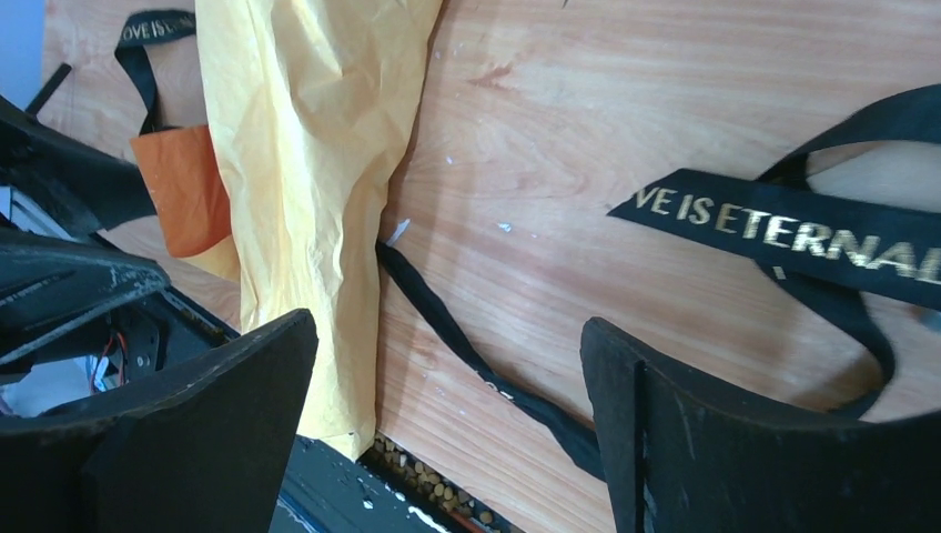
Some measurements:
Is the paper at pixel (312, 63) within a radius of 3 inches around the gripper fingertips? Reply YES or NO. NO.
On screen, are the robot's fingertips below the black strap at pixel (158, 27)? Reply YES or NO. YES.
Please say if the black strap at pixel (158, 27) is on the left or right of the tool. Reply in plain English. With the gripper as reference, the black strap at pixel (158, 27) sits to the left.
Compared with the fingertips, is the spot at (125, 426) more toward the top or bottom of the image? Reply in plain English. The spot at (125, 426) is nearer the bottom of the image than the fingertips.
